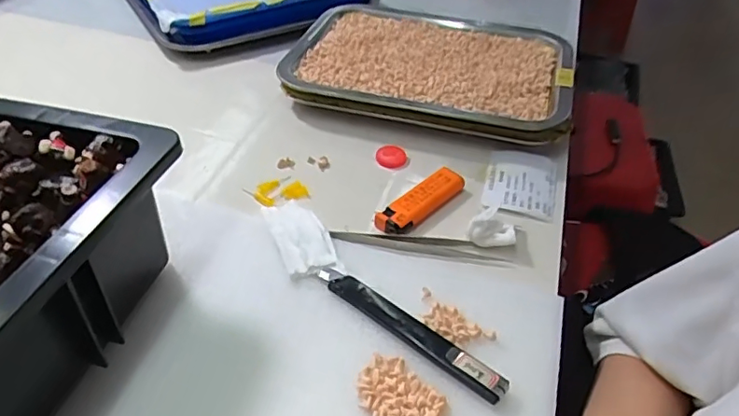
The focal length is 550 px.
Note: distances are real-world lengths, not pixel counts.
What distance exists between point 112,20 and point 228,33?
16.3cm

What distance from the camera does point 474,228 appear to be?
0.393 m

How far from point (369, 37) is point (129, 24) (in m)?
0.280

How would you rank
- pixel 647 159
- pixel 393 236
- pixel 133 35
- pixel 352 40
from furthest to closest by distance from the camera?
pixel 647 159
pixel 133 35
pixel 352 40
pixel 393 236

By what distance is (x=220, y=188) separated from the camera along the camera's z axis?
429mm

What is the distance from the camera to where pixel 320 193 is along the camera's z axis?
16.92 inches

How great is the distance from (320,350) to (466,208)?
16.3 centimetres

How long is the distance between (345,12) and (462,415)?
0.444 metres

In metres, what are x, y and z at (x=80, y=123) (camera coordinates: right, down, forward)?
(-0.168, -0.049, 0.320)

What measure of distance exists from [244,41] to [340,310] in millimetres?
349

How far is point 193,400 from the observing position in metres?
0.293

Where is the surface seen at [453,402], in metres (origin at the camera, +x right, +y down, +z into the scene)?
(0.045, 0.105, 0.297)

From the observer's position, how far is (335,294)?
34.8 centimetres

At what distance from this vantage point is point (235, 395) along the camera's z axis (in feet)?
0.978

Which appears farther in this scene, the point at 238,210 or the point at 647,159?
the point at 647,159

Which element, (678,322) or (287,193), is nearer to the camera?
(678,322)

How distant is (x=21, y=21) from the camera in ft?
2.055

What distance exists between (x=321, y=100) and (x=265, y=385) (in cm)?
26.0

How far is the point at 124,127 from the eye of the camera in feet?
1.032

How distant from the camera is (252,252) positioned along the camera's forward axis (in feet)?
1.214

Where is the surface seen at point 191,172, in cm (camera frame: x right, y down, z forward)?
(-14.4, -2.9, 44.5)

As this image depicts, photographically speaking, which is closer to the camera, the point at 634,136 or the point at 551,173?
the point at 551,173

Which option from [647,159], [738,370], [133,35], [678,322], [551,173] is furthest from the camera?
[647,159]
